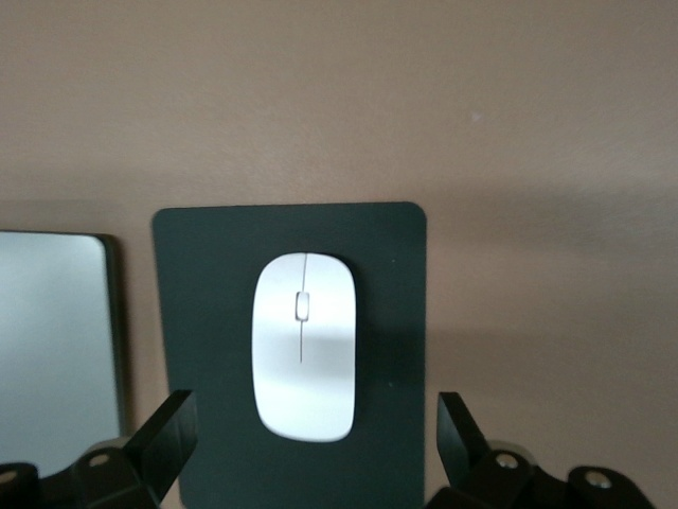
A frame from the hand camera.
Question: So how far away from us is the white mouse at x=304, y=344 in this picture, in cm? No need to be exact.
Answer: Around 22cm.

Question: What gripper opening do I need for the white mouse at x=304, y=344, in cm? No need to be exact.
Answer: 6cm, roughly.

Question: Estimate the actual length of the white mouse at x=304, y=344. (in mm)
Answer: Looks like 111mm.

